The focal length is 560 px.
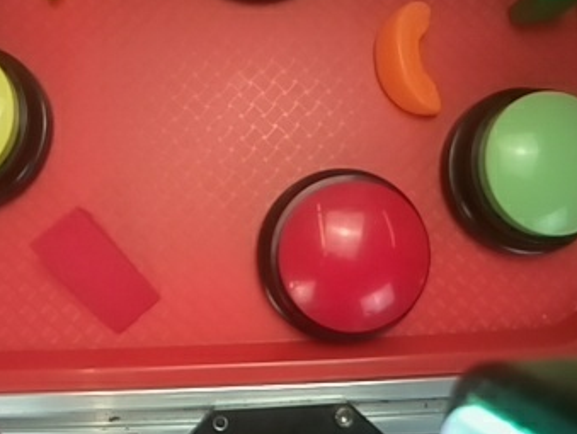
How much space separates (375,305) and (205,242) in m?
0.091

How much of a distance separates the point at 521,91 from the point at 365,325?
146 mm

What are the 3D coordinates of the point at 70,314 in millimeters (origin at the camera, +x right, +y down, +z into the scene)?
(-111, 49, 277)

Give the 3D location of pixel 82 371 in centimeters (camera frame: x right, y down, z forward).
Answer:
(-10.1, 7.6, 26.4)

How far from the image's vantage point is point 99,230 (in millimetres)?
268

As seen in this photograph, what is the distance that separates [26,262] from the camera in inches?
10.95

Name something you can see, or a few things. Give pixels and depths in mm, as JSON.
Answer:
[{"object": "red button", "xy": [346, 252], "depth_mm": 266}, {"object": "wedge", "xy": [96, 266], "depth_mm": 270}]

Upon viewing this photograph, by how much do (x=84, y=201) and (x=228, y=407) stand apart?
0.129 m

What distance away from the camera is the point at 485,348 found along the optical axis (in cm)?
28.8

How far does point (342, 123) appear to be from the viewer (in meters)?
0.303

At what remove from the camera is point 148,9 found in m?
0.300

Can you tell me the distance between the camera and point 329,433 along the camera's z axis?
0.262 m

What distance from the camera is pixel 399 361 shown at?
28.0 centimetres

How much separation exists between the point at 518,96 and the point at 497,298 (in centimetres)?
10.5

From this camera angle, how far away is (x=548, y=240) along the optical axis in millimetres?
286
